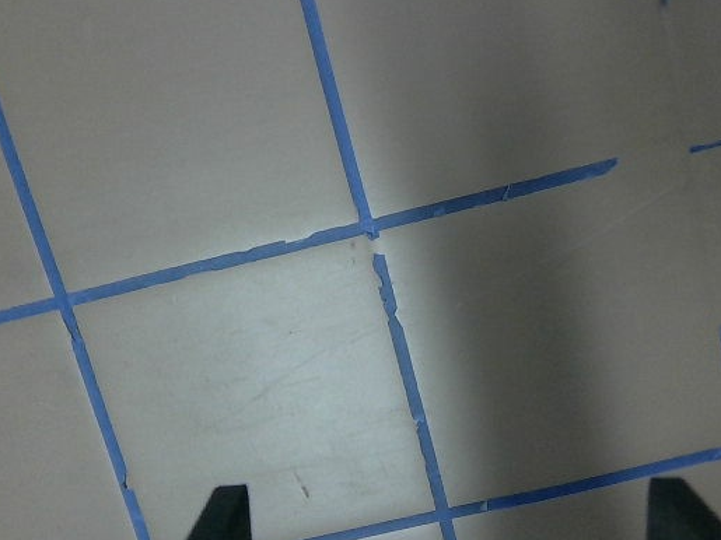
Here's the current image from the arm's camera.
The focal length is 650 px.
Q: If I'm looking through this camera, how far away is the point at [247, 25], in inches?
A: 18.1 in
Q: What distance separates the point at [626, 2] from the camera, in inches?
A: 17.2 in
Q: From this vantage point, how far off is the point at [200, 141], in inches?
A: 18.8 in
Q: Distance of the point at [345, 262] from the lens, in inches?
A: 19.1 in
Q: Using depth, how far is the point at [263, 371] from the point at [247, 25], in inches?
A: 10.0 in
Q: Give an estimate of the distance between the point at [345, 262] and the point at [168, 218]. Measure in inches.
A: 5.3 in
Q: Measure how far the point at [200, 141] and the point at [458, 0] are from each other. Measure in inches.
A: 8.2 in
